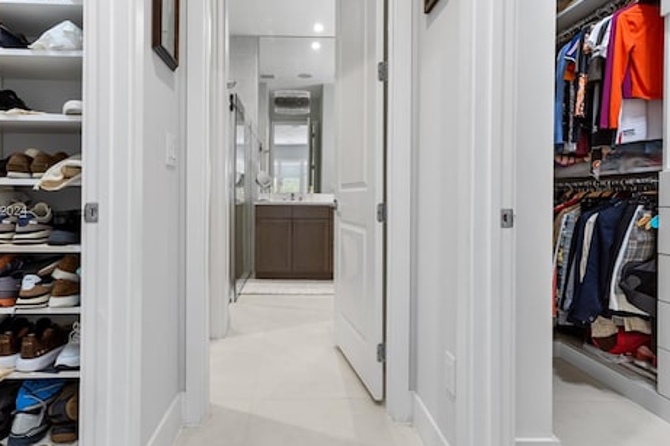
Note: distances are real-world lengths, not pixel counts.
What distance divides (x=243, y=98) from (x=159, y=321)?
12.2 feet

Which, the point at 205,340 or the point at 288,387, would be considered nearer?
the point at 205,340

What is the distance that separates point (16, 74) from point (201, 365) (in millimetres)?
1263

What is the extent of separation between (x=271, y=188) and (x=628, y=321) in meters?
4.02

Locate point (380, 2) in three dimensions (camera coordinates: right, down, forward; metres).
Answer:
(0.18, -0.92, 1.89)

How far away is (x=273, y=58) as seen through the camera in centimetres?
504

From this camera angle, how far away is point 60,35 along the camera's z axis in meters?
1.32

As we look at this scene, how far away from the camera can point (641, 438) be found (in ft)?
5.93

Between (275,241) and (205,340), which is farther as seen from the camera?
(275,241)

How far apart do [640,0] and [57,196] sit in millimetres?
2592

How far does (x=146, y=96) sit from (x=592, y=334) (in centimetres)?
222

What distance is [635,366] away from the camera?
2.20m

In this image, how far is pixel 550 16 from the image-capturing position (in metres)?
1.53

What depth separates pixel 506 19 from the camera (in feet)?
3.84

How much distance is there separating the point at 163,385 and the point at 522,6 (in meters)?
1.75

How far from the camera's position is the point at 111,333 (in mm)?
1123

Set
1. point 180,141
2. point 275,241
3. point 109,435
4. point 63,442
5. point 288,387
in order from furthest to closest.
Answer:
point 275,241
point 288,387
point 180,141
point 63,442
point 109,435

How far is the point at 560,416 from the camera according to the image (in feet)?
6.42

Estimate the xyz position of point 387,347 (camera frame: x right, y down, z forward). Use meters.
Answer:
(0.21, 0.51, 1.88)

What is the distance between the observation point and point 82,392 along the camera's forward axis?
1124mm

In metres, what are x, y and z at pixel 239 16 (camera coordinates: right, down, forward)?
(-0.92, -1.98, 4.27)

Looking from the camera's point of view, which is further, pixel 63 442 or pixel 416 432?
pixel 416 432

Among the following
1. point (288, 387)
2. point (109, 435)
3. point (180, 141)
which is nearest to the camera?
point (109, 435)
